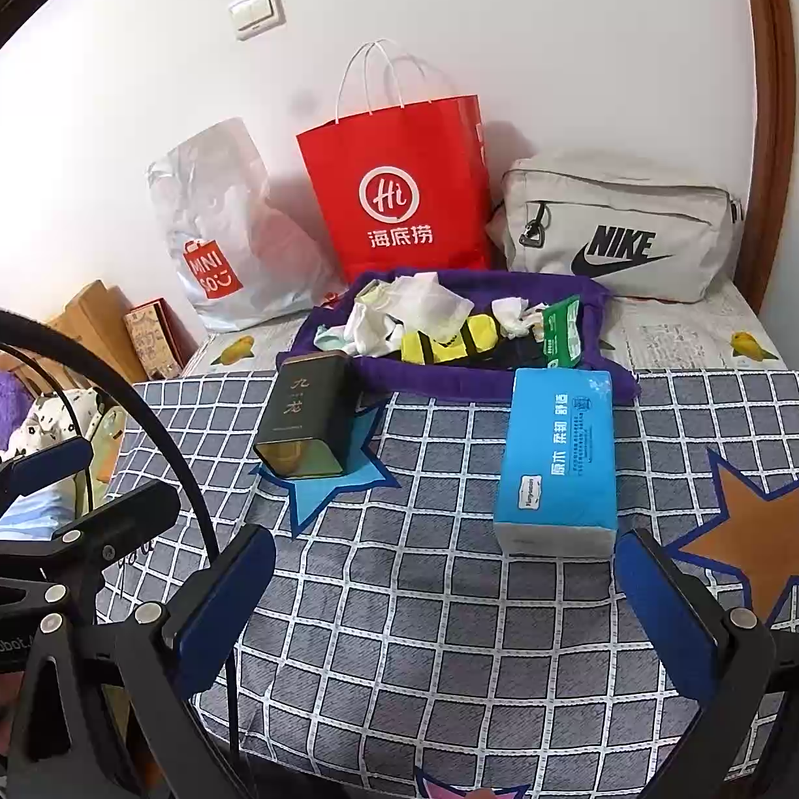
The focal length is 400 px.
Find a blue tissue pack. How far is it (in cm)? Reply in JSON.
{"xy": [555, 498], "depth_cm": 26.9}
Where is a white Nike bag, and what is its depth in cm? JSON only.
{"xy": [632, 224], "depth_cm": 44.4}
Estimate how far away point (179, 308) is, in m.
0.802
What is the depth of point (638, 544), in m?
0.092
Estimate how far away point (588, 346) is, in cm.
39.6
